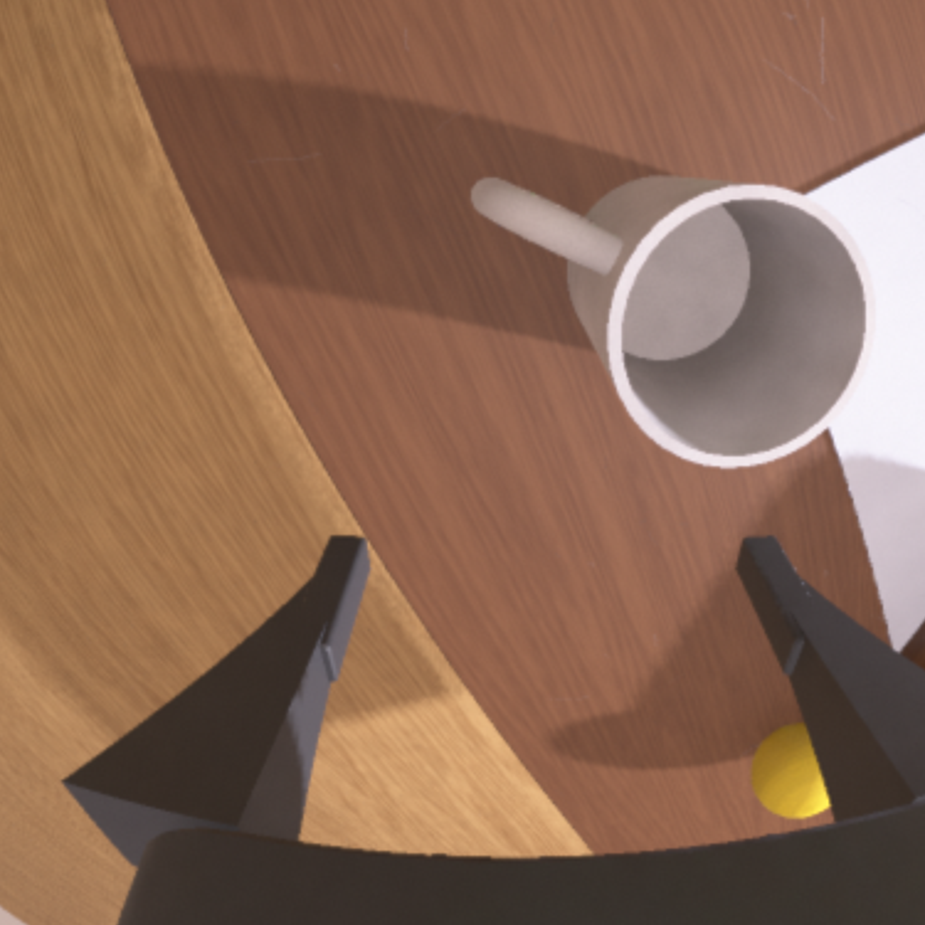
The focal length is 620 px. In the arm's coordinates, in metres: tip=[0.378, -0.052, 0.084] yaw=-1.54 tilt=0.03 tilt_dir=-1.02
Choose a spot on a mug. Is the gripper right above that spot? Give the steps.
Mug: at (711, 307)
Spot straight below the gripper: (531, 391)
Gap right in the picture ≈ 0.062 m
Gap up in the picture ≈ 0.034 m
Picture right, in the arm's axes = (cos(yaw), sin(yaw)) = (cos(-1.54), sin(-1.54)) = (0.031, -1.000)
Picture up, in the arm's axes = (-sin(yaw), cos(yaw)) = (1.000, 0.031)
Move = gap right × picture right + gap up × picture up = 0.062 × (0.031, -1.000) + 0.034 × (1.000, 0.031) = (0.036, -0.061) m
Target = tip + move = (0.378, -0.052) + (0.036, -0.061) = (0.414, -0.113) m
Distance to move = √(0.036² + (-0.061)²) = 0.071 m
Lined up (within 0.02 m)? 0.071 ≥ 0.02, so no
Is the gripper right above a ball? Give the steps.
Ball: at (788, 773)
Spot straight below the gripper: (531, 391)
Gap right in the picture ≈ 0.138 m
Gap up in the picture ≈ -0.196 m
Picture right, in the arm's axes = (cos(yaw), sin(yaw)) = (cos(-1.54), sin(-1.54)) = (0.031, -1.000)
Picture up, in the arm's axes = (-sin(yaw), cos(yaw)) = (1.000, 0.031)
Move = gap right × picture right + gap up × picture up = 0.138 × (0.031, -1.000) + (-0.196) × (1.000, 0.031) = (-0.192, -0.144) m
Target = tip + move = (0.378, -0.052) + (-0.192, -0.144) = (0.186, -0.196) m
Distance to move = √((-0.192)² + (-0.144)²) = 0.240 m
Lined up (within 0.02 m)? 0.240 ≥ 0.02, so no
